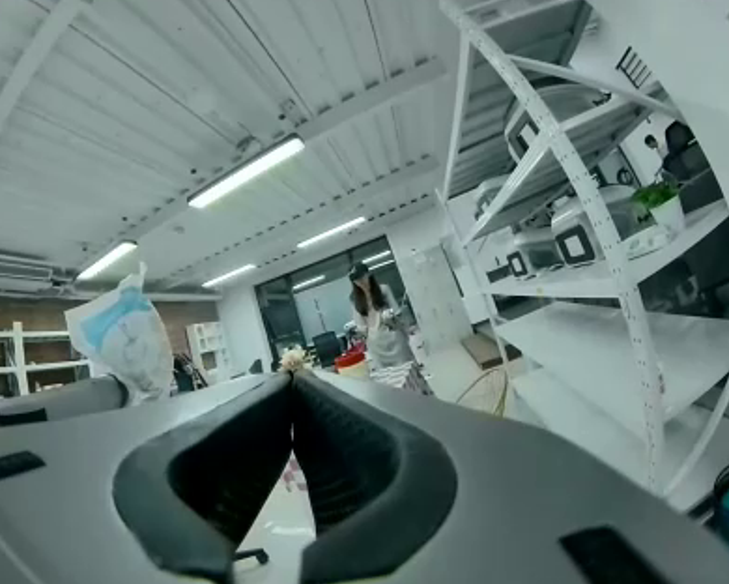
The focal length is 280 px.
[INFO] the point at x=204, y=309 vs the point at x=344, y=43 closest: point at x=344, y=43
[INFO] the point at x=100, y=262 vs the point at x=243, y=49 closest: point at x=243, y=49
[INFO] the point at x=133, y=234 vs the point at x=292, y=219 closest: point at x=133, y=234
